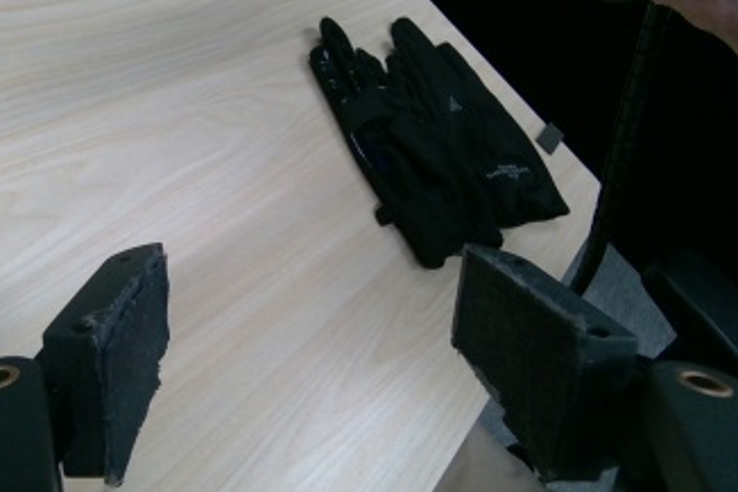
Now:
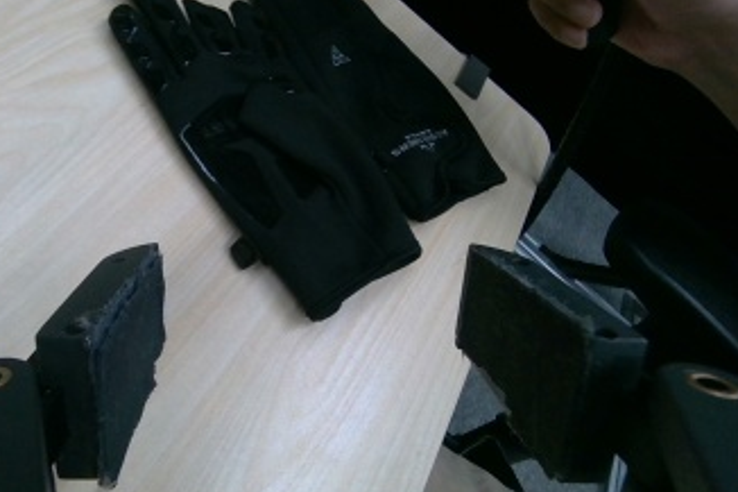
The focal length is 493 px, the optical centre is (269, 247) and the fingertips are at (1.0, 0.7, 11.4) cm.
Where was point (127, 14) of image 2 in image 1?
[322, 52]
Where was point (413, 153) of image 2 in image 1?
[502, 178]
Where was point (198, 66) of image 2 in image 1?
[364, 93]
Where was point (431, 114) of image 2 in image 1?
[517, 155]
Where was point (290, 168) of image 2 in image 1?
[417, 169]
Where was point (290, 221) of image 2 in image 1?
[417, 201]
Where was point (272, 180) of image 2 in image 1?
[406, 174]
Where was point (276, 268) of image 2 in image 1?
[402, 230]
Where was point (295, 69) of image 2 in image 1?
[425, 107]
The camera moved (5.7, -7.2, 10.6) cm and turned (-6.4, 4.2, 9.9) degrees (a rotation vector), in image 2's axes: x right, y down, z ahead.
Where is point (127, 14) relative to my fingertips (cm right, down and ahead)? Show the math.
Match in image 1: (322, 52)
Lens distortion: small
Corrected for the turn = (322, 52) rotated by (6.4, -4.2, -9.9) degrees = (247, -18)
Disparity in x = 247 − 127 = 120 px
Pixels from centre = 247 − 269 = -22 px
Depth = (focal length × move right − pixels from centre × move ahead) ÷ disparity = (493 × 5.7 − (-22) × 10.6) ÷ 120 = (2810.1 − (-233.2)) ÷ 120 = 3043.3 ÷ 120 = 25.4 cm
Right of the camera = (x − centre x) × depth ÷ focal length = (127 − 269) × 25.4 ÷ 493 = -7.3 cm
Down from the camera = (y − centre y) × depth ÷ focal length = (14 − 247) × 25.4 ÷ 493 = -12.0 cm
Offset = (right, down, depth) − fingertips = (-7.3, -12.0, 25.4) − (1.0, 0.7, 11.4) = (-8.3, -12.7, 14.0) cm
Between the fingers? no
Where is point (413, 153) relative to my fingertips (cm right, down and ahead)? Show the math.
Match in image 1: (502, 178)
Lens distortion: small
Corrected for the turn = (502, 178) rotated by (6.4, -4.2, -9.9) degrees = (445, 88)
Disparity in y = 88 − 153 = -65 px
Pixels from centre = 88 − 247 = -159 px
Depth = (focal length × move down − pixels from centre × move ahead) ÷ disparity = (493 × (-7.2) − (-159) × 10.6) ÷ (-65) = (-3549.6 − (-1685.4)) ÷ (-65) = -1864.2 ÷ (-65) = 28.7 cm
Right of the camera = (x − centre x) × depth ÷ focal length = (413 − 269) × 28.7 ÷ 493 = 8.4 cm
Down from the camera = (y − centre y) × depth ÷ focal length = (153 − 247) × 28.7 ÷ 493 = -5.5 cm
Offset = (right, down, depth) − fingertips = (8.4, -5.5, 28.7) − (1.0, 0.7, 11.4) = (7.4, -6.2, 17.3) cm
Between the fingers? no
